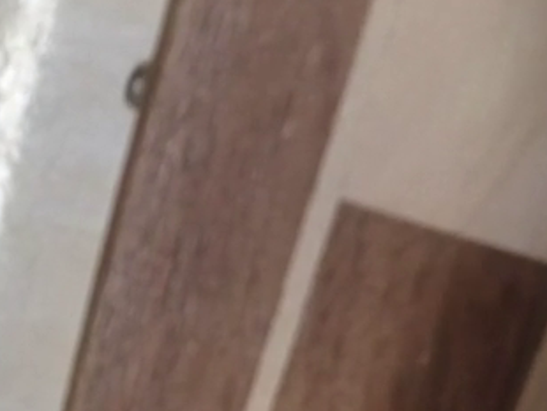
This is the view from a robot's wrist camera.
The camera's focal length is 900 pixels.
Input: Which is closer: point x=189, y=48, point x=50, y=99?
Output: point x=189, y=48
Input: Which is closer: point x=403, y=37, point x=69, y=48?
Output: point x=403, y=37
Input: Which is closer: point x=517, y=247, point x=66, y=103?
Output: point x=517, y=247
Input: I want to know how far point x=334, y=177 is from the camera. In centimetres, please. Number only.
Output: 11
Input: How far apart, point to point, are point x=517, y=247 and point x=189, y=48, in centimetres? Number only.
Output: 5
